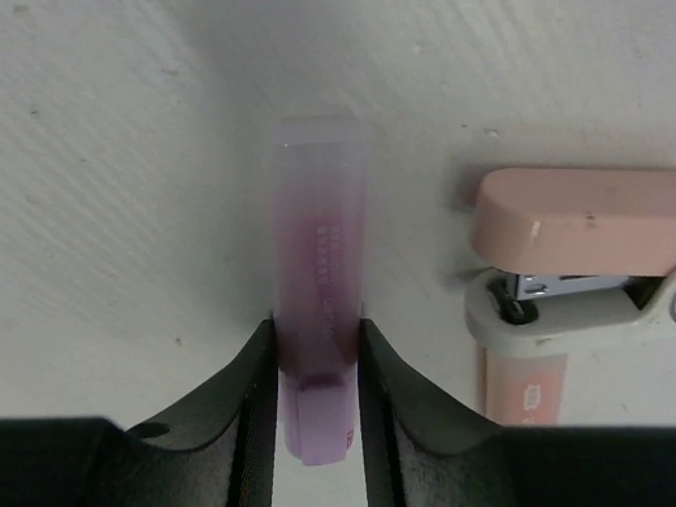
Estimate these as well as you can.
### In this picture, how far from the camera is pixel (57,393)? Report lengths in inches. Number only.
6.4

### What depth does the camera see pixel (310,355) at? Report lengths in inches. Number only.
5.4

### Estimate the true distance between the purple marker seen at (316,248) and pixel (571,417). Report lengths in inches. Number only.
5.1

### What's the additional depth of pixel (571,417) compared with the purple marker seen at (316,248)? Report lengths in inches. Number only.
2.7

### Which has the lower depth value, pixel (339,397) or pixel (575,367)?
pixel (339,397)

### Estimate the distance between the camera and pixel (213,304). Report lengths in inches. Number only.
5.7

### Camera distance of pixel (524,185)? Report lengths in inches. Number only.
4.6

